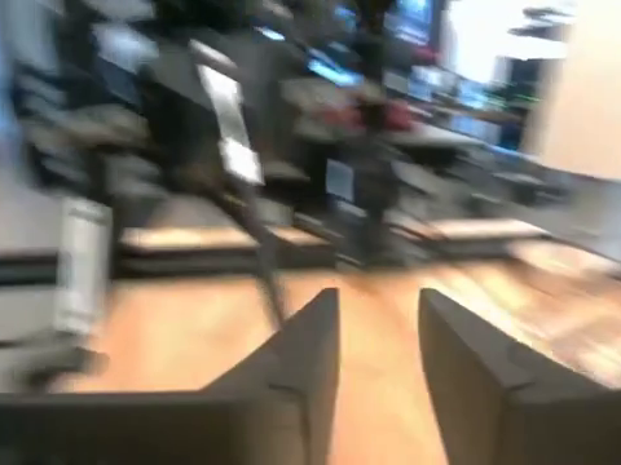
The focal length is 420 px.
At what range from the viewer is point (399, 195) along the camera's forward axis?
59.2cm

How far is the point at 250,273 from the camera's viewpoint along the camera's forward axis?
57.9 cm

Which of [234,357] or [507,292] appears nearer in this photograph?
[234,357]

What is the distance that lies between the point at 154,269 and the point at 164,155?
387 mm

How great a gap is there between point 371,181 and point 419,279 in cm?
15.5

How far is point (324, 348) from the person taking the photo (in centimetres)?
7.2

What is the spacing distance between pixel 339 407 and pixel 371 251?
0.988 ft

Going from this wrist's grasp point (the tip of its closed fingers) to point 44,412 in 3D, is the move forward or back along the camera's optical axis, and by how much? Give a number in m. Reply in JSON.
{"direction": "back", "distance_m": 0.072}

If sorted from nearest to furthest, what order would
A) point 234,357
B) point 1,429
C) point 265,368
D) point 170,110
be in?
point 1,429 < point 265,368 < point 170,110 < point 234,357

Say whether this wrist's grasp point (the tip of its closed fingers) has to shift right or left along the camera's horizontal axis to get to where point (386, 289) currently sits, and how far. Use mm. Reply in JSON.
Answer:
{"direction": "right", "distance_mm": 83}

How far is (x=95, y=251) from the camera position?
1.595 feet

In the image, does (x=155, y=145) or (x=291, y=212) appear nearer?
(x=155, y=145)

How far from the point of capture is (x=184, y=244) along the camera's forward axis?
2.096 feet

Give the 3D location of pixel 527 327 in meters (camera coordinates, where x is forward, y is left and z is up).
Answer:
(0.477, -0.257, -0.113)

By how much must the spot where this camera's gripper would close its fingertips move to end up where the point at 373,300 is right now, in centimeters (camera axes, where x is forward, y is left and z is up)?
(42.2, -6.2, -6.7)

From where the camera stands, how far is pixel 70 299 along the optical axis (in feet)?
1.58

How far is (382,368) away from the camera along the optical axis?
0.40m

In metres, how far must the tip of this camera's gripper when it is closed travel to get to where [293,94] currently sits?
0.14

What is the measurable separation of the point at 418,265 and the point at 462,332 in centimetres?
56.1

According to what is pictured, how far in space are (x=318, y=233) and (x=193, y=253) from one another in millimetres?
203

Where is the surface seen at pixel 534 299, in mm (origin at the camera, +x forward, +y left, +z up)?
(542, -303, -90)

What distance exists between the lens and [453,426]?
0.08 m

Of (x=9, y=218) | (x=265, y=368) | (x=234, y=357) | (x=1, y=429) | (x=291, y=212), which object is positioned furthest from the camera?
(x=9, y=218)

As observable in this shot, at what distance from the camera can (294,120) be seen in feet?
0.73

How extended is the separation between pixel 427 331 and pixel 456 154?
0.93 m

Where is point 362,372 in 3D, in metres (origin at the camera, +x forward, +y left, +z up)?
(0.398, -0.051, -0.134)

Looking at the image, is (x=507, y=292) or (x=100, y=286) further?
(x=507, y=292)
